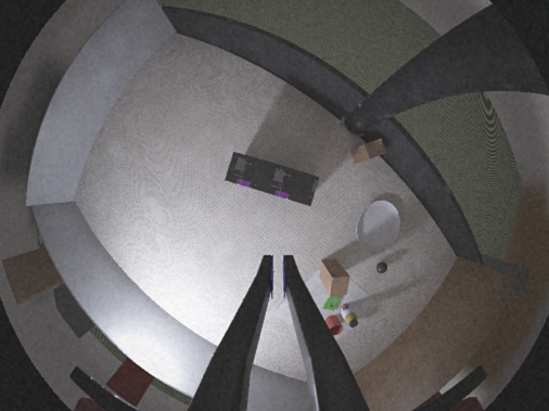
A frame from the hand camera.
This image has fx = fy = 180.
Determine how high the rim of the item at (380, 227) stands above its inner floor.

0.011m

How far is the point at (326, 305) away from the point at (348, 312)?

0.088m

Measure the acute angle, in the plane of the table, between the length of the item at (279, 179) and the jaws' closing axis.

17°

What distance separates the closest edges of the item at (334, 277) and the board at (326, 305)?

0.070m

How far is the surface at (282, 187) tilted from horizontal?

0°

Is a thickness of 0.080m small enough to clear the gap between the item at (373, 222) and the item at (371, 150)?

yep

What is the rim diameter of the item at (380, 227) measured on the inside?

0.178m

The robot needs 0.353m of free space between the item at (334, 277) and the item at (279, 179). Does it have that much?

nope

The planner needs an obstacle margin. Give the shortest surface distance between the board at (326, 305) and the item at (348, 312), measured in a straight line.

0.021m

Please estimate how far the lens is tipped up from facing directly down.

5°

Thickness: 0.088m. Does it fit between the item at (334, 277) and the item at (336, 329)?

yep

